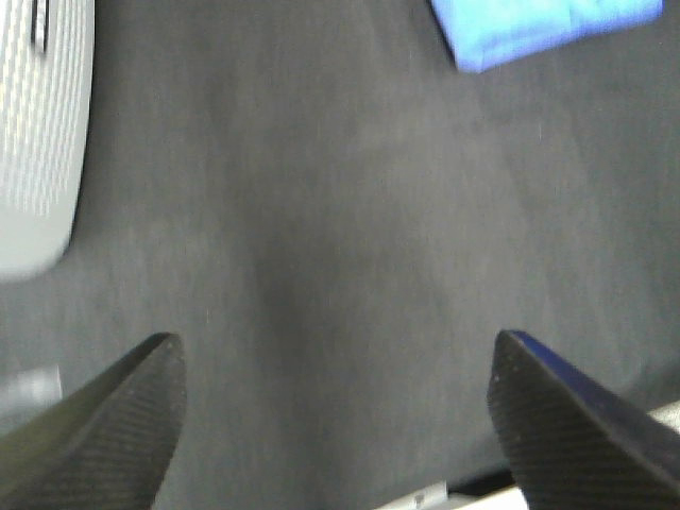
Q1. If the end effector should aim straight at the towel located at (542, 30), what in-plane move is needed?
A1. 17.7 cm to the right; 7.3 cm up.

Q2. Still short of the towel located at (542, 30) after the jaws advance 50 cm straight ahead?
A2. Nope.

